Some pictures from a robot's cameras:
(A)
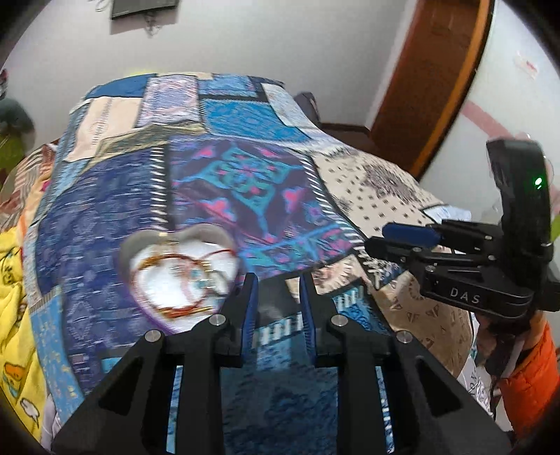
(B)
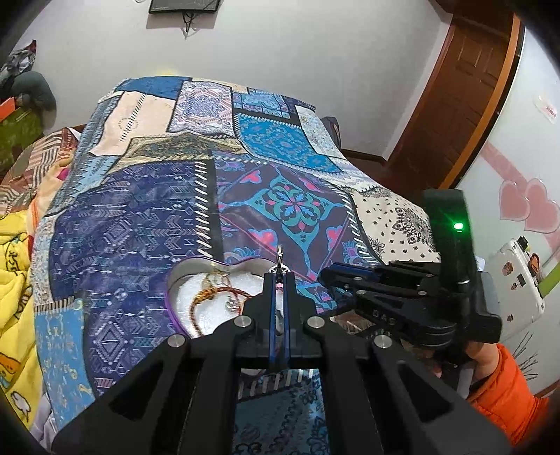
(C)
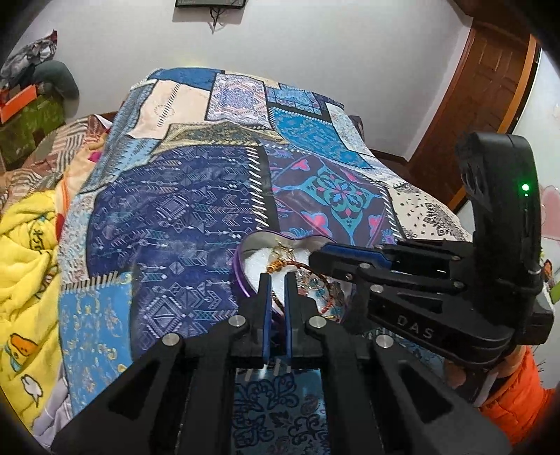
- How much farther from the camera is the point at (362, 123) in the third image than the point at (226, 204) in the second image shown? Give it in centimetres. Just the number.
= 136.8
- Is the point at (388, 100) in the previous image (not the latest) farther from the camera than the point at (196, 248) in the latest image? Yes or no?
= yes
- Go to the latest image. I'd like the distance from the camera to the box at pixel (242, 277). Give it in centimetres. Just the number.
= 14.5
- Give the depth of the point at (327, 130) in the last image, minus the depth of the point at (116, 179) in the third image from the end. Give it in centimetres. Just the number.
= 40.8
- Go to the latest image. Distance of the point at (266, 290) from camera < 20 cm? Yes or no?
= yes
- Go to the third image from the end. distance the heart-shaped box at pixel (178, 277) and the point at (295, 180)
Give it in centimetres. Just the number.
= 19.0
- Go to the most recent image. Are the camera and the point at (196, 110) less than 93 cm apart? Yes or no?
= yes
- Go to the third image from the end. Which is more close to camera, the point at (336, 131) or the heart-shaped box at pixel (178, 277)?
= heart-shaped box at pixel (178, 277)
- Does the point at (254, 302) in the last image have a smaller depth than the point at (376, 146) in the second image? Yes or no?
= yes
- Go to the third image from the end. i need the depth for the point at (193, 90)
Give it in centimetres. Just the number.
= 52.6
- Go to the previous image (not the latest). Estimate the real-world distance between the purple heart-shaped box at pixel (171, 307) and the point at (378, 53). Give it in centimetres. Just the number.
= 196.7
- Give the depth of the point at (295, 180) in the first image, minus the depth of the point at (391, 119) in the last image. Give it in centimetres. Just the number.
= -132.7
